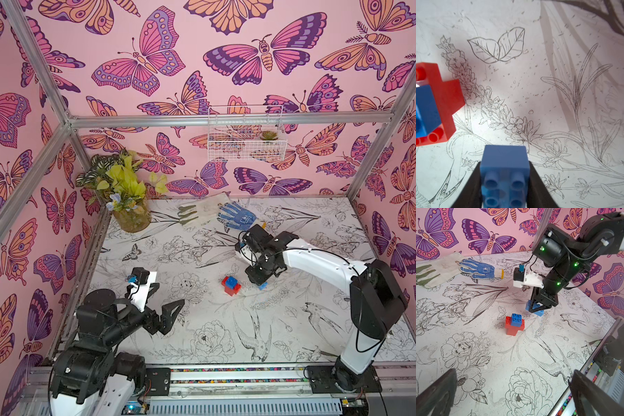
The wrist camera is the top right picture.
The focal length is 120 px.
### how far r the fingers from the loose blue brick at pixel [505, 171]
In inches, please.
The fingertips are 1.0 in from the loose blue brick at pixel [505, 171].

